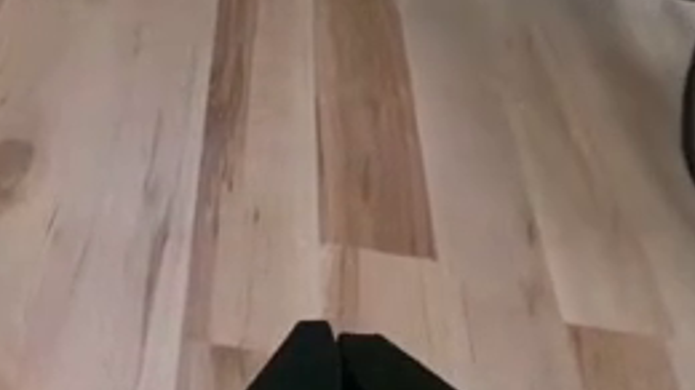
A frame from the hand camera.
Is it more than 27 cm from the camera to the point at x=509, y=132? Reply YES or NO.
YES.
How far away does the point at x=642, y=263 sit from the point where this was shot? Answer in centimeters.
34.2
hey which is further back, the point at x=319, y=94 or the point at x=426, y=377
point at x=319, y=94
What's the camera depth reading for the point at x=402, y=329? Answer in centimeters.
28.3
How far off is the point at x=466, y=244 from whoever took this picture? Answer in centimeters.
32.1
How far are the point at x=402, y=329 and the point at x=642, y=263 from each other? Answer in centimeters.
11.3
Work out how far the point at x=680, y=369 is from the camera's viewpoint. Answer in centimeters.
30.7
